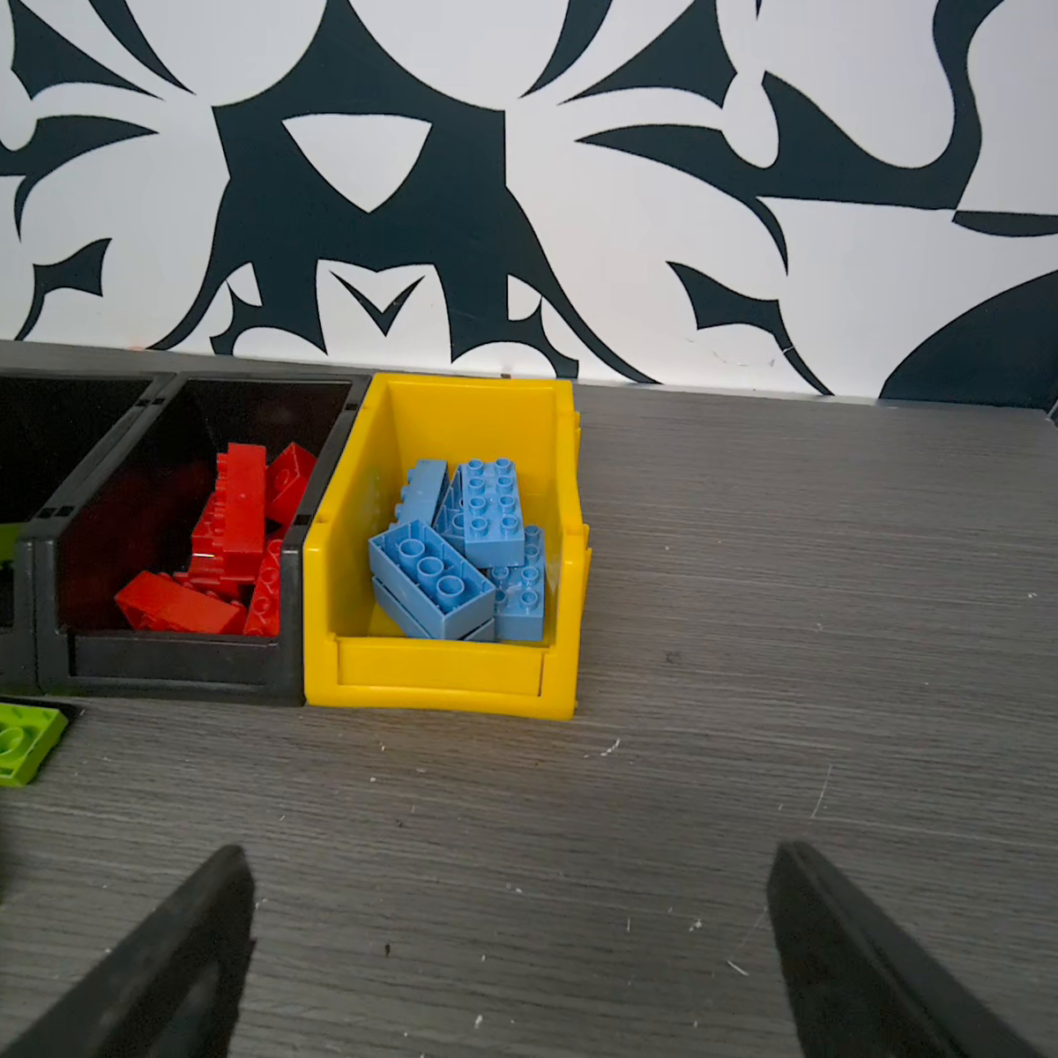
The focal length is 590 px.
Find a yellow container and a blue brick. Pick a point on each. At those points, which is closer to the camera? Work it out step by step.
Yellow container: pixel (457, 420), depth ≈ 35.9 cm
Blue brick: pixel (444, 597), depth ≈ 27.8 cm
Compare the depths: 27.8 < 35.9
Closer to the camera: blue brick
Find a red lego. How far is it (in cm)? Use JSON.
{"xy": [292, 468], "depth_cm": 34.6}
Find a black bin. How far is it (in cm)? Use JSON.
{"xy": [27, 428], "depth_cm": 37.7}
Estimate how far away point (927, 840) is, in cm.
24.9
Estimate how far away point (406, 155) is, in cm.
44.8
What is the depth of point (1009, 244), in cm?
41.5
